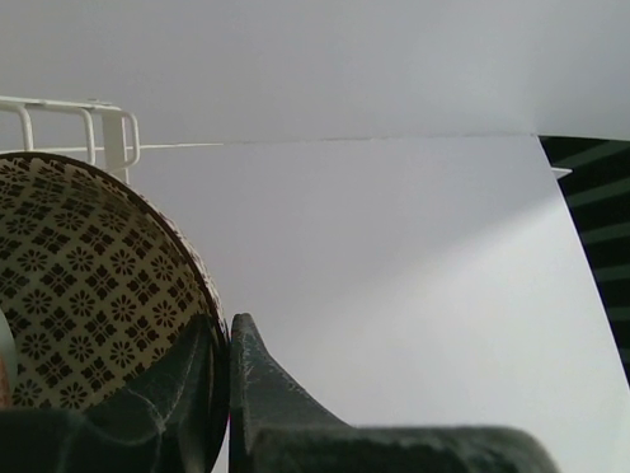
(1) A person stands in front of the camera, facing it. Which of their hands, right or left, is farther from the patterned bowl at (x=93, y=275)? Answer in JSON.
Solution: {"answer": "left"}
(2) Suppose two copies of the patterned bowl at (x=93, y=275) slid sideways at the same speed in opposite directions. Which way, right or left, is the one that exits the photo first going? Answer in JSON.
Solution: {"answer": "left"}
